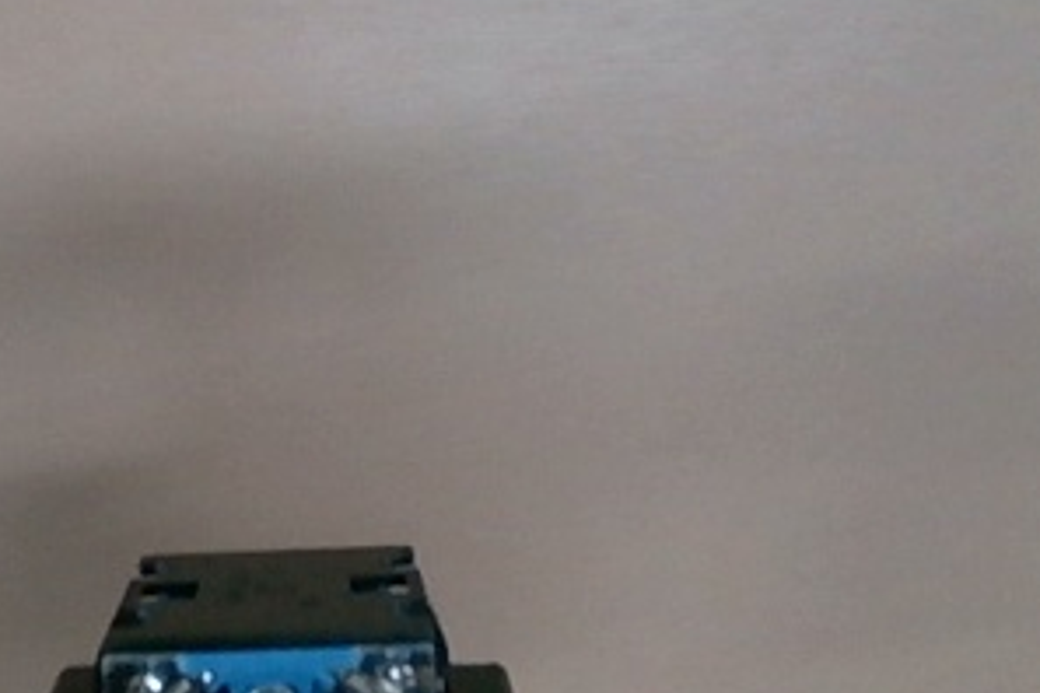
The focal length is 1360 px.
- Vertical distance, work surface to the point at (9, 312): 0.0 inches
